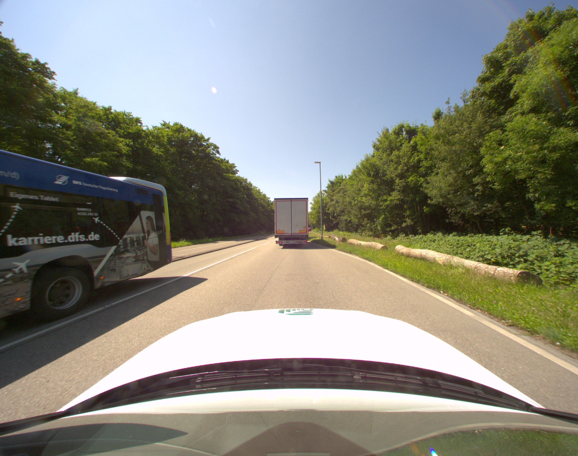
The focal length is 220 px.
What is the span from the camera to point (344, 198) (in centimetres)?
3585

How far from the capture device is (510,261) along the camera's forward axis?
690 centimetres

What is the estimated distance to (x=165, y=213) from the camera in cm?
728

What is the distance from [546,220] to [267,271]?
11941 millimetres

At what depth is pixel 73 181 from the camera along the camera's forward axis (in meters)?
4.39

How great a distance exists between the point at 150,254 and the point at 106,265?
1439 millimetres

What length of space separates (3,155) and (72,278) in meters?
2.26

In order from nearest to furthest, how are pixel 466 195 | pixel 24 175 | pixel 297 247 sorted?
pixel 24 175 → pixel 466 195 → pixel 297 247

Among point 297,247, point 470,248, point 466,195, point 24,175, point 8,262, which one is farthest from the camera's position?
point 297,247

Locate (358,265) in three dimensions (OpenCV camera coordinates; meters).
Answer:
(2.57, 1.49, 8.46)

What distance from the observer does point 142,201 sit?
247 inches

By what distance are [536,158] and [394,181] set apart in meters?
12.7

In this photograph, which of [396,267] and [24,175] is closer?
[24,175]

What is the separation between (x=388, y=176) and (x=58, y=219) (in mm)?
18914

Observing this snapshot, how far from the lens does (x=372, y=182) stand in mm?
20878

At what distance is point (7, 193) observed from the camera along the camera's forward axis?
15.8 ft

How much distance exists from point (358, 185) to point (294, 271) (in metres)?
24.0

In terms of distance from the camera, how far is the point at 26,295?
3.52m

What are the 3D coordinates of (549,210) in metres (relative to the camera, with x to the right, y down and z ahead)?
(8.25, -0.52, 6.95)

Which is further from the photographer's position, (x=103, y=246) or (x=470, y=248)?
(x=470, y=248)

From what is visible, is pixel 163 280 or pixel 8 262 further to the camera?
pixel 163 280

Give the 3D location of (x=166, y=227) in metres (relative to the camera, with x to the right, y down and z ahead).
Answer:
(-4.21, 0.01, 7.22)

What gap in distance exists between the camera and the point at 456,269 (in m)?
6.27
